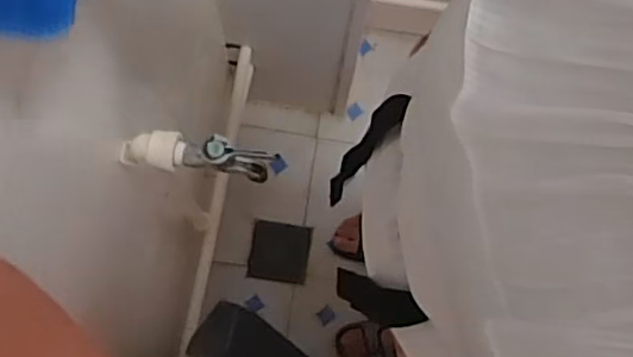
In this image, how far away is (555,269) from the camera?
249mm

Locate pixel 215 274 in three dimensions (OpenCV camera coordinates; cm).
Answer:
(-21.0, 20.0, 140.5)

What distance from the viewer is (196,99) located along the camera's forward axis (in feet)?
4.285

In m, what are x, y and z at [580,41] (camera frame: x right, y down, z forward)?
(0.095, -0.049, 0.242)

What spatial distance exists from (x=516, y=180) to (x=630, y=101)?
5.3cm

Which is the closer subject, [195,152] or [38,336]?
[38,336]

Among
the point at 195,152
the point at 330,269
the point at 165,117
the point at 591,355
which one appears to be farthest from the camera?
the point at 330,269

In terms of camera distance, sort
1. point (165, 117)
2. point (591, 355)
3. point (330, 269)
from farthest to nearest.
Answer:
point (330, 269)
point (165, 117)
point (591, 355)

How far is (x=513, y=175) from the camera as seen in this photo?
0.267m

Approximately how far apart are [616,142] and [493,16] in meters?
0.073

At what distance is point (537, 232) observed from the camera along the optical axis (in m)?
0.258

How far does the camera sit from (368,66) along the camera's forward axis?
1565 millimetres

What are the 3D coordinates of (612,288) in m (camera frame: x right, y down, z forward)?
(0.101, 0.037, 0.229)

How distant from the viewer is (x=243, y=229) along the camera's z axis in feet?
4.711

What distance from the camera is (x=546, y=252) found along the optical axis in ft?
0.831

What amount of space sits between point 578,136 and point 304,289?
1.218 meters

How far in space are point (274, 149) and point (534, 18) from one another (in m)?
1.242

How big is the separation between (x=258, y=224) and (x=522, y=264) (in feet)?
3.937

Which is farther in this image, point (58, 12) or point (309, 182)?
point (309, 182)

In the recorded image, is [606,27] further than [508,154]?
No

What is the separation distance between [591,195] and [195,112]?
1.144 meters

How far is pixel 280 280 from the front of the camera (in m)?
1.428

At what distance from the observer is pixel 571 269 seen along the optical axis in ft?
0.798
